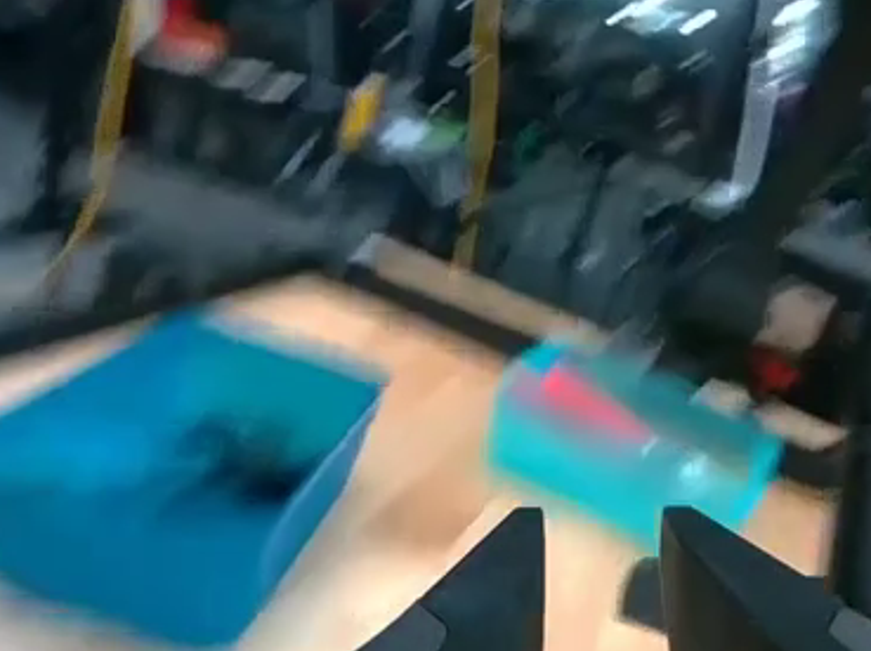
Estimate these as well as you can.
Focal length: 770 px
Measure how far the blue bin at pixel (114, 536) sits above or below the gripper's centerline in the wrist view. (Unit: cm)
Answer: down: 8.8 centimeters
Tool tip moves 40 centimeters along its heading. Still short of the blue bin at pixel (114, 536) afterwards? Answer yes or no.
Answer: no
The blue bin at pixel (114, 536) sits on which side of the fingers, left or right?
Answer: left
